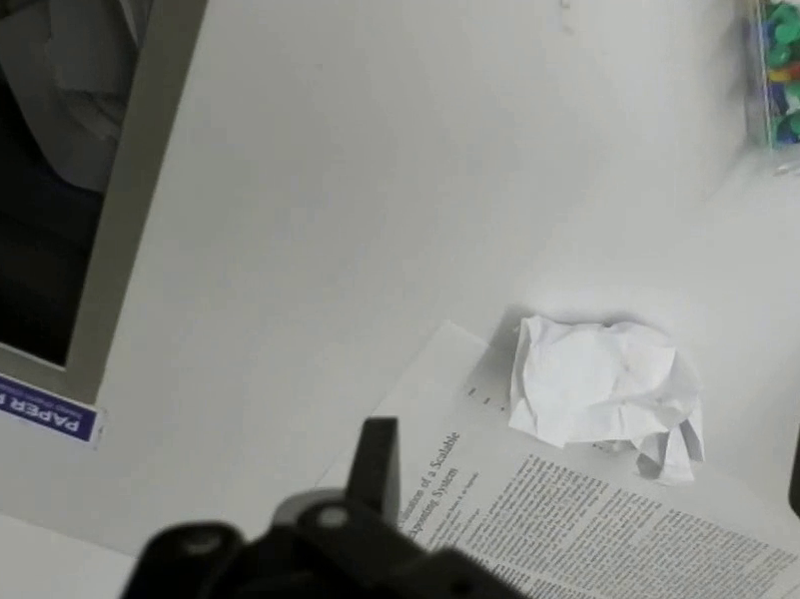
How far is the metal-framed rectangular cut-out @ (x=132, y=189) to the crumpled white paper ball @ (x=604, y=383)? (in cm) 23.1 cm.
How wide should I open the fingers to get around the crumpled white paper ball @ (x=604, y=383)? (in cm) 9.9 cm.
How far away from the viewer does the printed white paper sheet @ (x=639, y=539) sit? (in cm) 42.6 cm.
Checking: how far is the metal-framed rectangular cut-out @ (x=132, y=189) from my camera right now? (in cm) 31.1 cm.
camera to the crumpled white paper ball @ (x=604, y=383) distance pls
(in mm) 357 mm.
